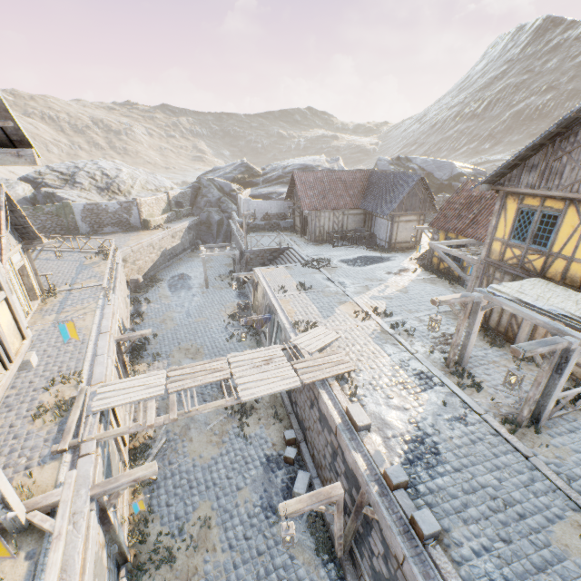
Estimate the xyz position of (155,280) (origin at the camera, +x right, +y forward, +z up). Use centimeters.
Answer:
(-1247, 2688, 97)

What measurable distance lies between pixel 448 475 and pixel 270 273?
14.6m

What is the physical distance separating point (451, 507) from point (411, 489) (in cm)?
83

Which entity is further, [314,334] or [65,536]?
[314,334]

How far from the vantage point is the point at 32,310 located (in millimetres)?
14359

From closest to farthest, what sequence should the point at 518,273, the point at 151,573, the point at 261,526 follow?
1. the point at 151,573
2. the point at 261,526
3. the point at 518,273

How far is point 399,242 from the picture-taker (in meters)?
24.1

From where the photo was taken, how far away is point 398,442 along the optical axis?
7.92 metres

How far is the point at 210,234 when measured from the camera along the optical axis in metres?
36.3

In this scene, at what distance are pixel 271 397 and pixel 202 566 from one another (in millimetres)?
6466

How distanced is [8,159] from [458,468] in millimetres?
11141

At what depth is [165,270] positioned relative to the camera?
29.3 metres

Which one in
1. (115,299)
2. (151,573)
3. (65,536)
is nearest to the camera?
(65,536)

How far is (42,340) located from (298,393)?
11.0 metres

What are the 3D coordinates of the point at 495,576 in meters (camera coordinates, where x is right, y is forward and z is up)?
(3.79, 5.38, -5.31)

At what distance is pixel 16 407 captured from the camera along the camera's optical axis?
9.01 m

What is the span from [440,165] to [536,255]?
32896 mm

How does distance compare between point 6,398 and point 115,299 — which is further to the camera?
point 115,299

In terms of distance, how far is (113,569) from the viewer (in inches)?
281

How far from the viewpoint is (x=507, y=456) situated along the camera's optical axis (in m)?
7.57

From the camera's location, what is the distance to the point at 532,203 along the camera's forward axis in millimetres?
10703

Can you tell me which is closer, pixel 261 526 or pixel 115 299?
pixel 261 526

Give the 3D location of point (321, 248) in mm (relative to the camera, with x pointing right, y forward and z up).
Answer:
(2684, 24891, 3617)
